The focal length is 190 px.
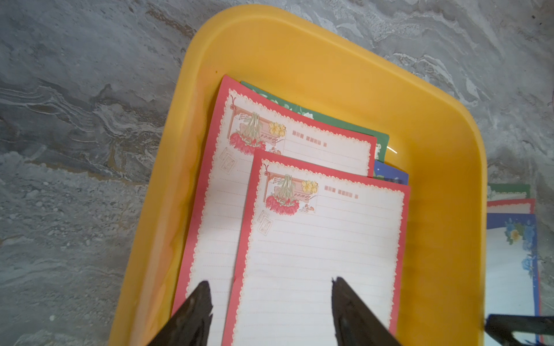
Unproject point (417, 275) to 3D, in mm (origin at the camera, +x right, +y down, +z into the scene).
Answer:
(144, 91, 192)

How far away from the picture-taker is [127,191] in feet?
0.461

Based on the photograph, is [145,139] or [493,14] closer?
[145,139]

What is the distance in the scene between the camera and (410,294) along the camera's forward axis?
194 millimetres

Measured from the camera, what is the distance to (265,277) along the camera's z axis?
161 millimetres

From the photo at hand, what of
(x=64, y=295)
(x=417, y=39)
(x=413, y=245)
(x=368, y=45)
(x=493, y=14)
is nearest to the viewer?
(x=64, y=295)

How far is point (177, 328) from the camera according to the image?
0.066 meters

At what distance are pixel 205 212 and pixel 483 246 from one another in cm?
22.4

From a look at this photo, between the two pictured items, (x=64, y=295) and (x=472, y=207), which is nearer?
(x=64, y=295)

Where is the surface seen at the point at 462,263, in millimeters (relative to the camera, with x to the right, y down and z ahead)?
(161, 69, 163)

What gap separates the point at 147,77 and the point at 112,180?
7.8 cm

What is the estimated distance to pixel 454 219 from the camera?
17.4cm

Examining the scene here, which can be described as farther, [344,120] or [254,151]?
[344,120]

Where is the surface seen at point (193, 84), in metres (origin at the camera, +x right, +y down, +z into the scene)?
(-0.042, -0.047, 0.104)

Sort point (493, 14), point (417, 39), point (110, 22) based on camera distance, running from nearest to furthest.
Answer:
point (110, 22), point (417, 39), point (493, 14)

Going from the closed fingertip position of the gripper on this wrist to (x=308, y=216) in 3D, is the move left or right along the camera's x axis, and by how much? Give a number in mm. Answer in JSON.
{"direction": "right", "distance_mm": 33}

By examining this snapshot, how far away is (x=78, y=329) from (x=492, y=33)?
1.956 feet

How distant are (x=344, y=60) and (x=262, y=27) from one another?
62 mm

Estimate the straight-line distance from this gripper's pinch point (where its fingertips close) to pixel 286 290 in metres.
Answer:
0.082

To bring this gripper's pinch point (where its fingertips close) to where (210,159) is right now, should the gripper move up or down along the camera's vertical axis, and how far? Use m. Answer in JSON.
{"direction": "up", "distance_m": 0.064}

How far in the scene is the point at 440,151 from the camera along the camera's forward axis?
18.6 cm

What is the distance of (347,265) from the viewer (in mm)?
184

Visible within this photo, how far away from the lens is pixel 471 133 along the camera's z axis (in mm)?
162

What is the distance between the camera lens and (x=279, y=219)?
167 millimetres

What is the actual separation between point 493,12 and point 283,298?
1.675ft

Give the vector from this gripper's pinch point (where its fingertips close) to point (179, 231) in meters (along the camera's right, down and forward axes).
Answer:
(-0.066, -0.014, 0.043)

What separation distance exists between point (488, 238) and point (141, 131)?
0.433 m
